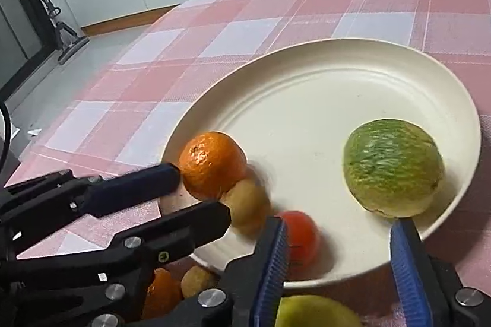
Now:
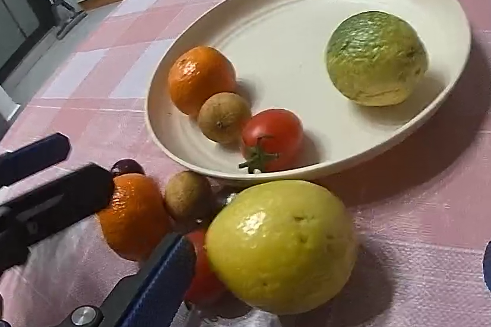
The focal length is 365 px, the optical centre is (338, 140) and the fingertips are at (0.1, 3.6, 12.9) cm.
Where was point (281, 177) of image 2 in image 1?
[300, 289]
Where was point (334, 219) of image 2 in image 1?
out of view
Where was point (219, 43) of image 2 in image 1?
[229, 116]
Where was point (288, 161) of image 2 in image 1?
[306, 267]
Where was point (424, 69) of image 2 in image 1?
[439, 182]
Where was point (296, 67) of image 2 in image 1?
[309, 154]
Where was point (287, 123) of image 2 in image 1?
[304, 229]
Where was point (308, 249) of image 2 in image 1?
out of view
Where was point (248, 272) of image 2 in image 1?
out of view
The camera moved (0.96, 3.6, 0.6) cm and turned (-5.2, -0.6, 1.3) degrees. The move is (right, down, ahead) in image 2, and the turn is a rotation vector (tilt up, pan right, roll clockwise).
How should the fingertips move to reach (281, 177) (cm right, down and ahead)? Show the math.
Match in image 1: (300, 289)
Lens distortion: too large to triangulate
Depth ≈ 15.5 cm
Right of the camera = (x - centre x) · depth / focal length = (281 - 338) · 15.5 / 365 = -2.4 cm
Down from the camera = (y - centre y) · depth / focal length = (177 - 140) · 15.5 / 365 = 1.6 cm
From the fingertips = (right, down, depth) - fingertips = (-2.4, 1.6, 15.5) - (0.1, 3.6, 12.9) = (-2.5, -2.0, 2.6) cm
Would the fingertips close on that exact spot? no
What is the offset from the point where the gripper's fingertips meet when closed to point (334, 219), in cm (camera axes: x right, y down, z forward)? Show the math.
Match in image 1: out of view, so can't triangulate
Depth ≈ 12.4 cm
Right of the camera = (x - centre x) · depth / focal length = (334 - 338) · 12.4 / 365 = -0.1 cm
Down from the camera = (y - centre y) · depth / focal length = (219 - 140) · 12.4 / 365 = 2.7 cm
From the fingertips = (right, down, depth) - fingertips = (-0.1, 2.7, 12.4) - (0.1, 3.6, 12.9) = (-0.2, -0.9, -0.5) cm
Would the fingertips close on that exact spot? maybe
